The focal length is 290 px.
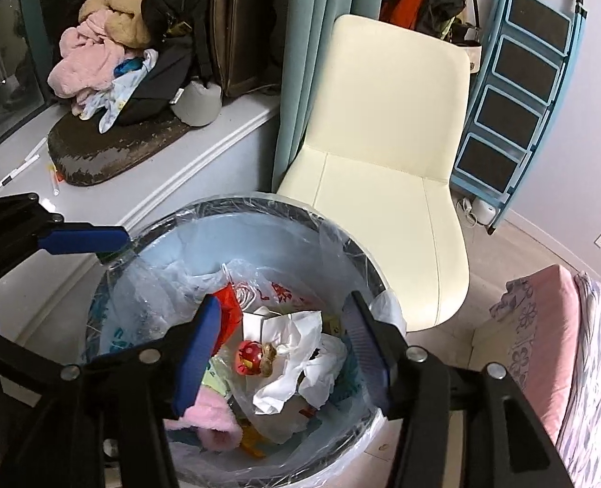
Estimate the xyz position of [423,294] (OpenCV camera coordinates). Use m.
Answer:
(0.242, 0.100, 0.515)

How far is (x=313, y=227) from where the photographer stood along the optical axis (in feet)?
0.832

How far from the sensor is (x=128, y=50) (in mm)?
452

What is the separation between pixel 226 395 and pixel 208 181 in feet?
1.395

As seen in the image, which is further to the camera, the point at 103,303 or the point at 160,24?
the point at 160,24

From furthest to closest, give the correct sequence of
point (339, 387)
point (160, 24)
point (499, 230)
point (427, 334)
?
point (499, 230) > point (427, 334) > point (160, 24) > point (339, 387)

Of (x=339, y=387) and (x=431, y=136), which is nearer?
(x=339, y=387)

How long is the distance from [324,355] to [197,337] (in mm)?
167

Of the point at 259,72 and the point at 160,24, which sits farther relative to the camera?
the point at 259,72

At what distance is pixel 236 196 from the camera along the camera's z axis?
260 mm

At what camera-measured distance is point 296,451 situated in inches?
6.45

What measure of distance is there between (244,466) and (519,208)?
1717 millimetres

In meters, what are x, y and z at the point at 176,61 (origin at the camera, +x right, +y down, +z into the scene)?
(-0.216, -0.324, 0.394)

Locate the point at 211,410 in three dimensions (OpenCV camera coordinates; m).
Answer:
(-0.070, 0.137, 0.196)

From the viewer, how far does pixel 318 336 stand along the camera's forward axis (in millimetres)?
233

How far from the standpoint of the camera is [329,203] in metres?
0.618

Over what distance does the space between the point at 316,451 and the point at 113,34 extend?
77.2 centimetres

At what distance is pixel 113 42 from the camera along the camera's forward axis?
41.3cm

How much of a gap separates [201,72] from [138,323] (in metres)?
0.426

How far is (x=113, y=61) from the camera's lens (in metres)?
0.430

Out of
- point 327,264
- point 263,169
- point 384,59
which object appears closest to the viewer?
point 327,264

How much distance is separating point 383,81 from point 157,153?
523 millimetres

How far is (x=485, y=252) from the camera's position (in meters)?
1.194
